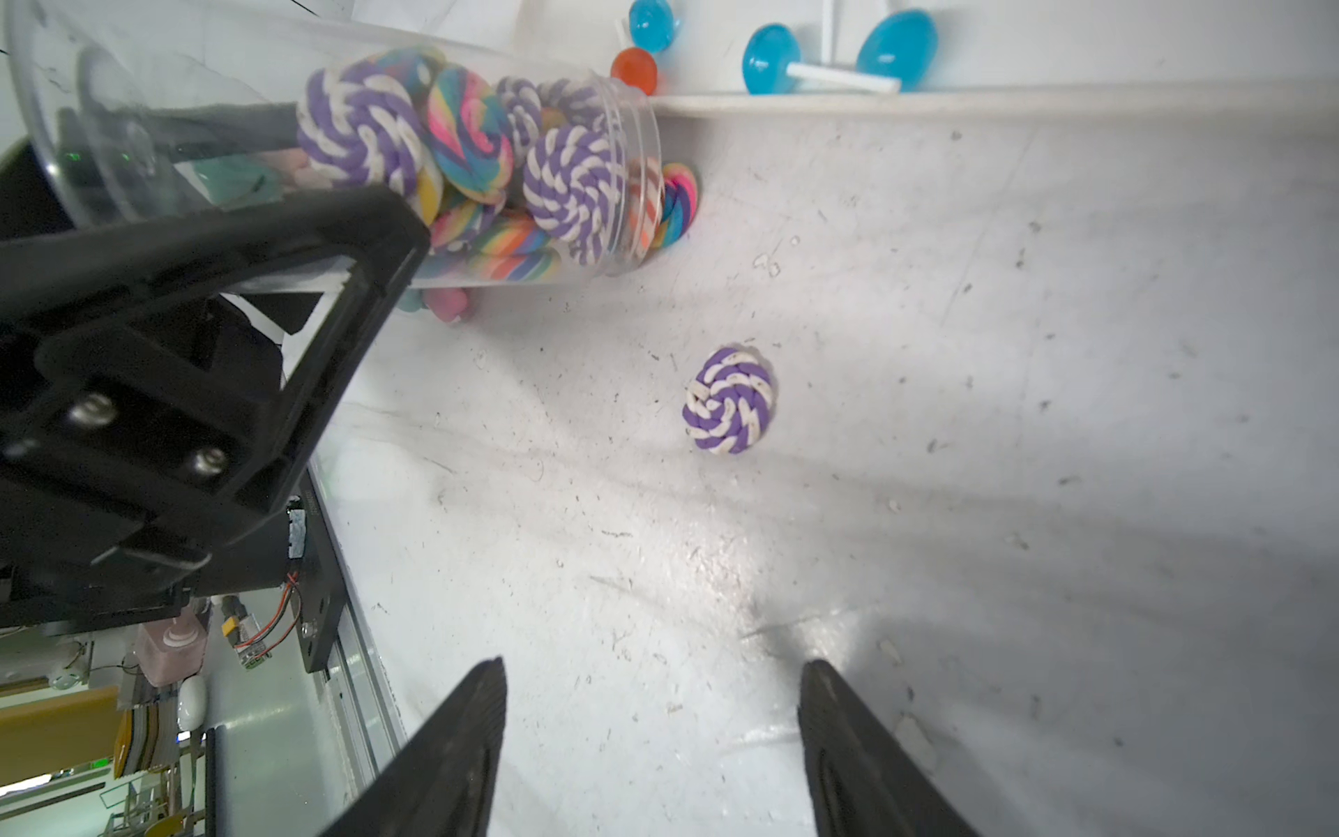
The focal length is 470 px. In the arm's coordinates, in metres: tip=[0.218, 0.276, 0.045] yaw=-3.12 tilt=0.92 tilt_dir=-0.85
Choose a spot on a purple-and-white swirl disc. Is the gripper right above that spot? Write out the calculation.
Purple-and-white swirl disc: pixel (731, 400)
Going straight down, the gripper lands at: (736, 652)
Error right in the picture: about 0.005 m
Error up in the picture: about 0.059 m
Picture right, in the arm's axes = (cos(yaw), sin(yaw)) = (cos(-3.12), sin(-3.12)) = (-1.000, -0.022)
Picture up, in the arm's axes = (-sin(yaw), cos(yaw)) = (0.022, -1.000)
Move = error right * picture right + error up * picture up = 0.005 * (-1.000, -0.022) + 0.059 * (0.022, -1.000) = (-0.004, -0.059) m
Goal = tip + move = (0.218, 0.276) + (-0.004, -0.059) = (0.214, 0.217) m
Length of the move = sqrt((-0.004)^2 + (-0.059)^2) = 0.059 m
Lined up (within 0.02 m)? 0.059 >= 0.02, so no
